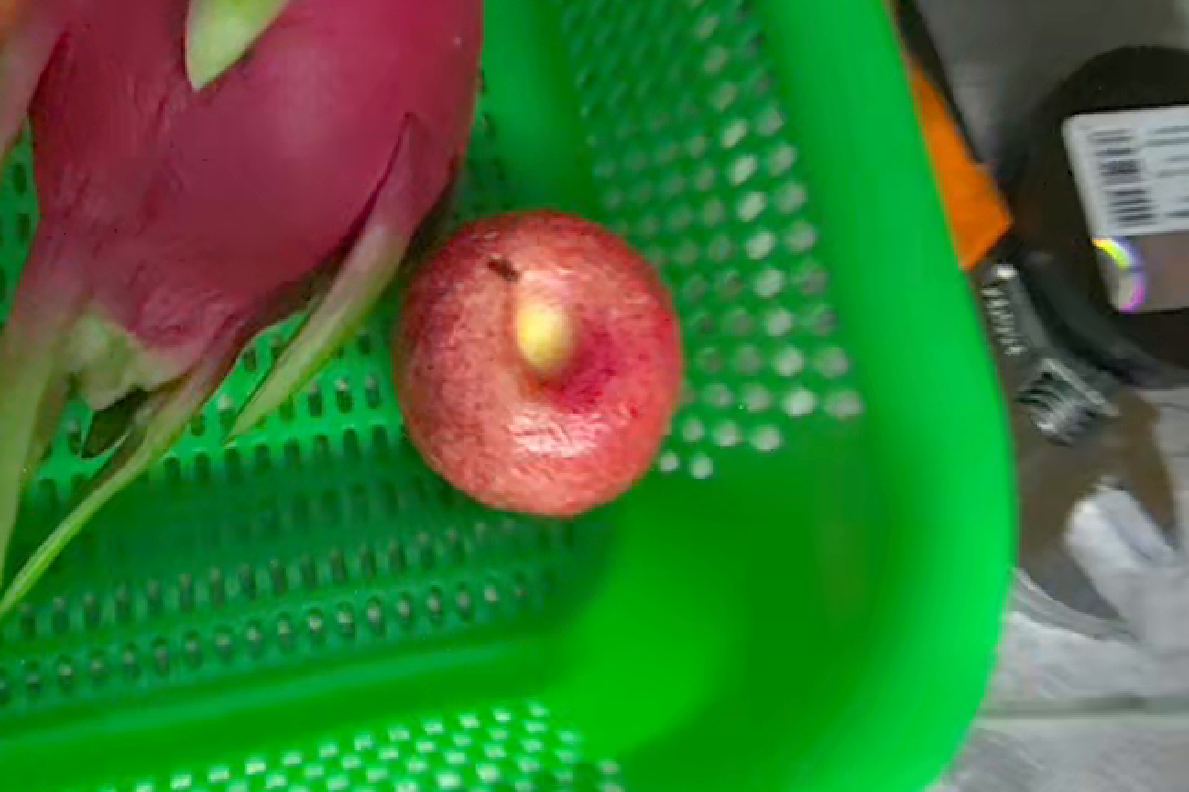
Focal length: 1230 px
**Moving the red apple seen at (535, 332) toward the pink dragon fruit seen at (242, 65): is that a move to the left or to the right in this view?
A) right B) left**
B)

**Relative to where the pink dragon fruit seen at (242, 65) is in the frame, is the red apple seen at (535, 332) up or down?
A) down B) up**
A)

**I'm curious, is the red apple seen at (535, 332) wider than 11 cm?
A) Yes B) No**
B)

